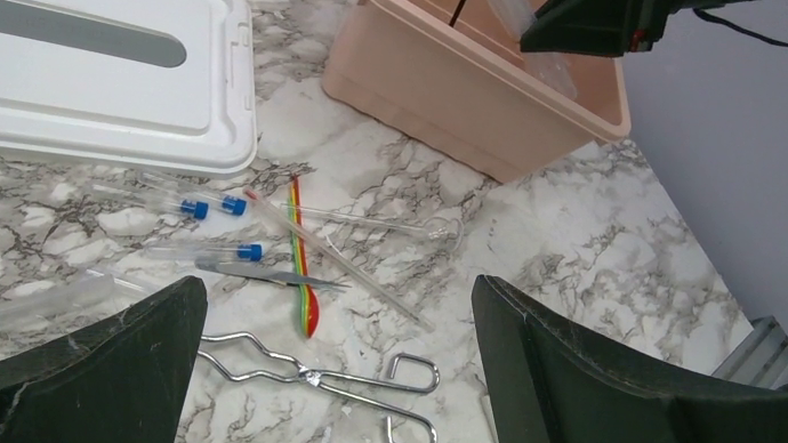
Q: From the camera's view, to sweep the white lid away from the gripper, do you sweep to the left?
A: yes
Q: Does hugging the right side of the frame give less or more clearance from the white lid than hugging the left side?
A: more
